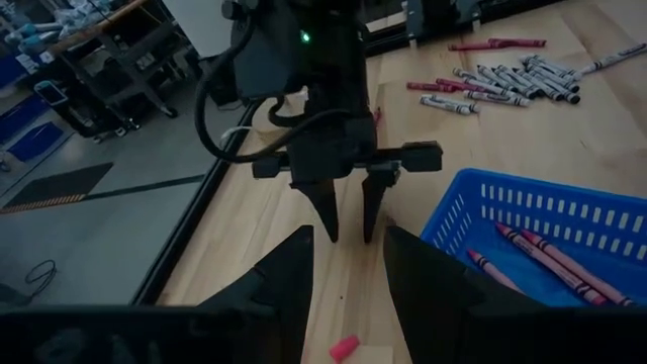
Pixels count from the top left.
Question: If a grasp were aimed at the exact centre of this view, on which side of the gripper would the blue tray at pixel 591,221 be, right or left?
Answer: Right.

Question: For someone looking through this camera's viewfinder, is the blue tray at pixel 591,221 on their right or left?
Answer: Right.

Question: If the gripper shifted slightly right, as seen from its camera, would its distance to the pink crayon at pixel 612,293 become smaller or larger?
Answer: Smaller.

